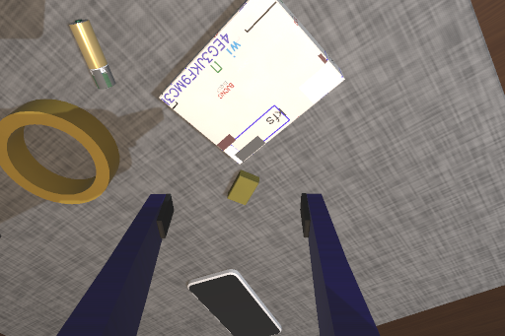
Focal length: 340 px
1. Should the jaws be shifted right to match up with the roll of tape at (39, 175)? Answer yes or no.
no
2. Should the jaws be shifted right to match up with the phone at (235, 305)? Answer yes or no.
no
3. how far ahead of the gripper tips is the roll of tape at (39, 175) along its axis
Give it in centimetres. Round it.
The roll of tape at (39, 175): 17 cm.
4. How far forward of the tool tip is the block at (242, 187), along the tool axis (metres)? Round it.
That'd be 0.16 m.
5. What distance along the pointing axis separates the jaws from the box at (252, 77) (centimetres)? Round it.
Looks like 15 cm.
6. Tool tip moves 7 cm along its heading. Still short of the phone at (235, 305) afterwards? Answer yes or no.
yes
